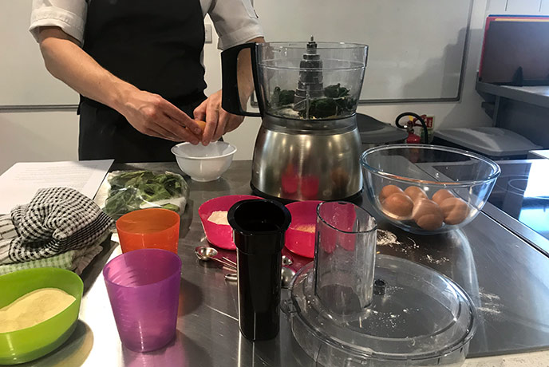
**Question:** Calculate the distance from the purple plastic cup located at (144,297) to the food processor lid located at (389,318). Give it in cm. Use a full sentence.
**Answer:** Between the purple plastic cup located at (144,297) and the food processor lid located at (389,318), the distance is 27.7 cm.

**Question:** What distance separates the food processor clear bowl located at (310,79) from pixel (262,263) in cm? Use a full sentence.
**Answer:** From the food processor clear bowl located at (310,79) to pixel (262,263) it is 42.3 cm.

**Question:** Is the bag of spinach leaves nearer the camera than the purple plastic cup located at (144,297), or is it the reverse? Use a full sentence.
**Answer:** Depth-wise, of the bag of spinach leaves and the purple plastic cup located at (144,297), the nearer is the purple plastic cup.

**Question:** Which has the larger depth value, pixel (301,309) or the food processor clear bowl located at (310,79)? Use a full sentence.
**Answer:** Between pixel (301,309) and the food processor clear bowl located at (310,79), the more distant from the lens is the food processor clear bowl located at (310,79).

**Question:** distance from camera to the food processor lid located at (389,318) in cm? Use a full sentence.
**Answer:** Along the camera's viewing axis, the food processor lid located at (389,318) is 69.3 cm out.

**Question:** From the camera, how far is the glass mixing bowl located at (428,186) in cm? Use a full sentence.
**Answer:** The z-distance from the camera to the glass mixing bowl located at (428,186) is 85.8 cm.

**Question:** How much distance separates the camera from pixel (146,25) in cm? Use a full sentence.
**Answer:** Pixel (146,25) appears at a camera distance of 131.8 cm.

